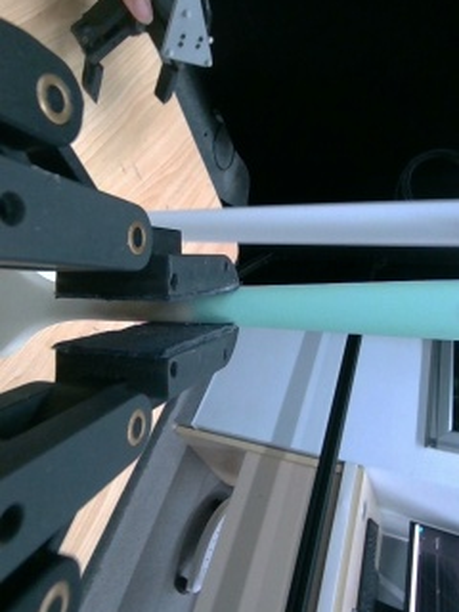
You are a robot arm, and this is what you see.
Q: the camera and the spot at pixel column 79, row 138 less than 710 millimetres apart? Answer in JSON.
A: {"answer": true}
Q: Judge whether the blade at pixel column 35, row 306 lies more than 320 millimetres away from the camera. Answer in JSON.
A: {"answer": false}
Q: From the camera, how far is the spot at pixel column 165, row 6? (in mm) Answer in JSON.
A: {"answer_mm": 337}
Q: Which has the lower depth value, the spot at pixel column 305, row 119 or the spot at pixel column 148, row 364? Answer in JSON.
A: {"answer": "spot at pixel column 148, row 364"}
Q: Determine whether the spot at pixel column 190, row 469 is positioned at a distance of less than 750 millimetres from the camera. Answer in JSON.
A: {"answer": false}
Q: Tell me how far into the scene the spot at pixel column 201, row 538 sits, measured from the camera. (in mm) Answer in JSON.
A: {"answer_mm": 1799}
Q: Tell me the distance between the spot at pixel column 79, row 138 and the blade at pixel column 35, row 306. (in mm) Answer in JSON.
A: {"answer_mm": 384}
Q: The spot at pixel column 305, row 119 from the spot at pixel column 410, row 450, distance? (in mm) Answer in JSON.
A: {"answer_mm": 1246}
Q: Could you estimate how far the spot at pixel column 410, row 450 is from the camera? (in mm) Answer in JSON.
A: {"answer_mm": 1342}
